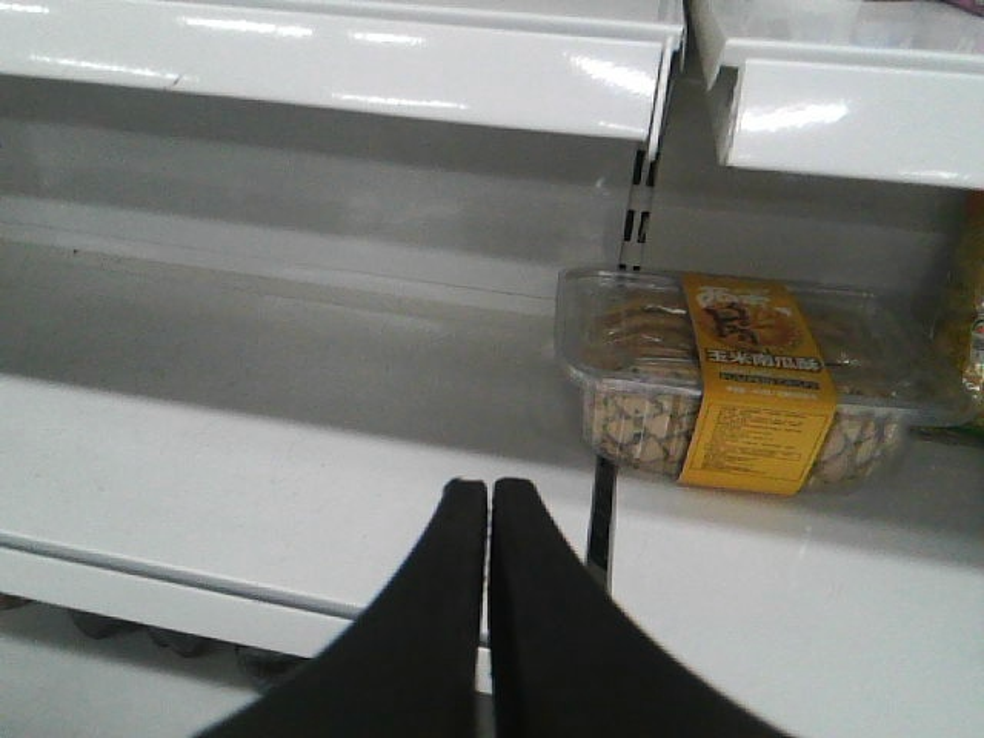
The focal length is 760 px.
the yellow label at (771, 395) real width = 0.074 metres
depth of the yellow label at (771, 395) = 0.429 metres
